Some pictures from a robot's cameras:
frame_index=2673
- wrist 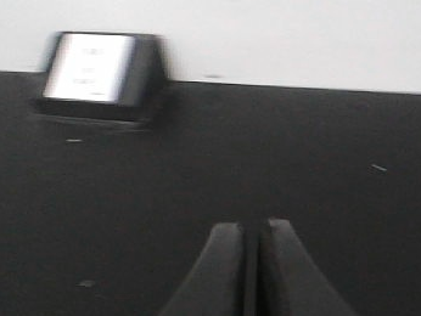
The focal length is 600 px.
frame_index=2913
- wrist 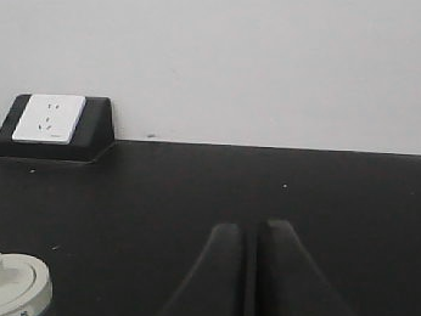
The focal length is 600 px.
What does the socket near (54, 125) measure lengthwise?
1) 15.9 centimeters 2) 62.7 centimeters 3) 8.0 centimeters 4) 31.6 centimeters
1
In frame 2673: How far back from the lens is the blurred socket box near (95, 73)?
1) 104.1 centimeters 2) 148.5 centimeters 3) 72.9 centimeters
3
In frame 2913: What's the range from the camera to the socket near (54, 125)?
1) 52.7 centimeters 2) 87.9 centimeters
2
